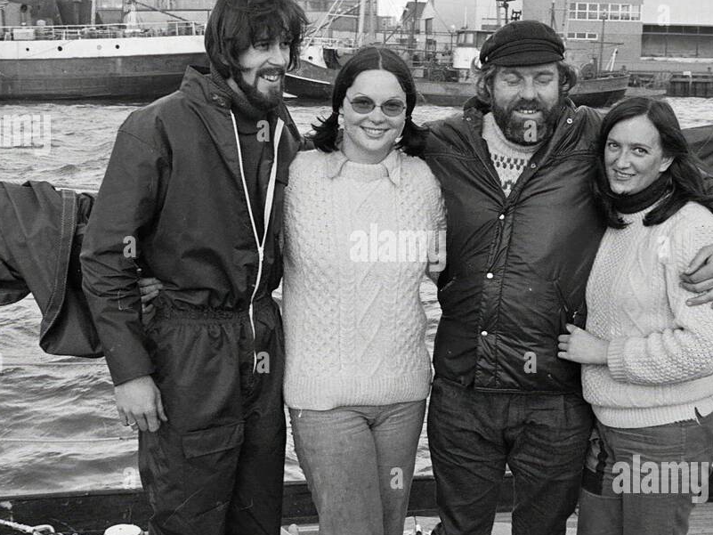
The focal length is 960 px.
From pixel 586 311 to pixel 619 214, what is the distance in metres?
0.33

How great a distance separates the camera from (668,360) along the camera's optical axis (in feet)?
9.02

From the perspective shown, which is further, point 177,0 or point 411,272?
point 177,0

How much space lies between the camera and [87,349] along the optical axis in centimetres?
307

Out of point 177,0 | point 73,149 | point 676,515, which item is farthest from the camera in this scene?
point 177,0

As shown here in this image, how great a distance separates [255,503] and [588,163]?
1.54 meters

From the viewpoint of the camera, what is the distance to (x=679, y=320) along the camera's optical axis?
2.78 m

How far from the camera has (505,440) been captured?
3.06 metres

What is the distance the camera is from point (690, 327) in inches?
109

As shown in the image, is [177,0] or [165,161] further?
[177,0]

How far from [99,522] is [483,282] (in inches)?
102

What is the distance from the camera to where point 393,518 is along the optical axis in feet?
9.86

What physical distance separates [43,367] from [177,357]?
8.45 m

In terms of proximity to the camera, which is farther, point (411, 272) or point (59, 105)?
point (59, 105)

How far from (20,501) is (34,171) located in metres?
17.4

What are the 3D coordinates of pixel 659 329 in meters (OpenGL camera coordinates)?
(0.91, -0.19, -2.84)

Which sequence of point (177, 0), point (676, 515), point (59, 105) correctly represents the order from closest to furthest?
1. point (676, 515)
2. point (59, 105)
3. point (177, 0)

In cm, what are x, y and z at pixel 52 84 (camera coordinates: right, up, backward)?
(-1173, 707, -3772)

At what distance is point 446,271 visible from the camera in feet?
10.2

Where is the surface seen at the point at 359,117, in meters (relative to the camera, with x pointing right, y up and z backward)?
(0.01, 0.45, -2.87)

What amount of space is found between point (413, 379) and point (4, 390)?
8.11 metres

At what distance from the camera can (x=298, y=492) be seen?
15.5 feet

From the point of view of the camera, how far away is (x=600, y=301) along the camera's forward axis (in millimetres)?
2964
